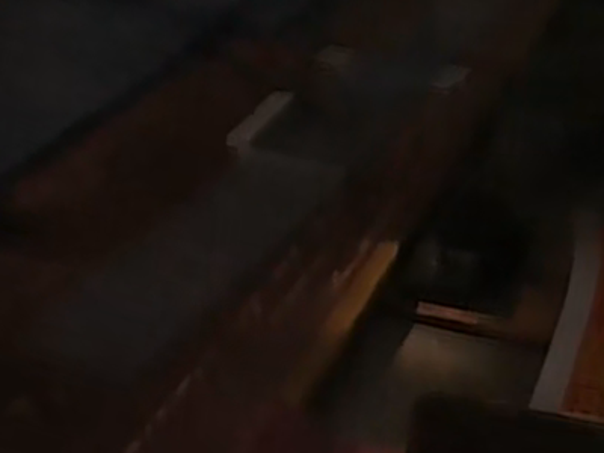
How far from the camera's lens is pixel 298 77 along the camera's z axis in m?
1.036

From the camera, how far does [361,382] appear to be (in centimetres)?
60.6

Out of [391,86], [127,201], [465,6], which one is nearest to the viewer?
[127,201]

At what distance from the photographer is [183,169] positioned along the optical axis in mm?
857

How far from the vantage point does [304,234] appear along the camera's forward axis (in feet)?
2.498

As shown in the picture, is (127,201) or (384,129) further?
(384,129)

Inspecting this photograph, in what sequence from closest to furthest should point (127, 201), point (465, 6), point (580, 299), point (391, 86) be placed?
1. point (580, 299)
2. point (127, 201)
3. point (391, 86)
4. point (465, 6)

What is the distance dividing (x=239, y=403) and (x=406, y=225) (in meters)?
0.235

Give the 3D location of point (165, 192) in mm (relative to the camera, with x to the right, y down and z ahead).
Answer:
(-112, -27, 822)

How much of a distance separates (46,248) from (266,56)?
443 millimetres

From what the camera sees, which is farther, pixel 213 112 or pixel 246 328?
pixel 213 112

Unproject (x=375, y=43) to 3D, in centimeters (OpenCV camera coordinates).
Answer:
(10.4, -25.6, 141.0)

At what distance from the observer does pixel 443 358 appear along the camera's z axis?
25.10 inches

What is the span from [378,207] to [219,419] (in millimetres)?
279

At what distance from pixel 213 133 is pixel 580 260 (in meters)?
0.382

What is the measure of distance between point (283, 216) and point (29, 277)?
201 millimetres

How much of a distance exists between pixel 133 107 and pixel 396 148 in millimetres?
283

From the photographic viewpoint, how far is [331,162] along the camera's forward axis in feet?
2.832

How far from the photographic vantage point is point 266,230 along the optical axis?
766 mm

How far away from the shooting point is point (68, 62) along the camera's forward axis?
1116mm

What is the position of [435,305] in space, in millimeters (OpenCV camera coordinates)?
(94, 56, 687)

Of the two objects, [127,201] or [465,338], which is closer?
[465,338]

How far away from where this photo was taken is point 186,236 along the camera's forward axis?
2.489ft
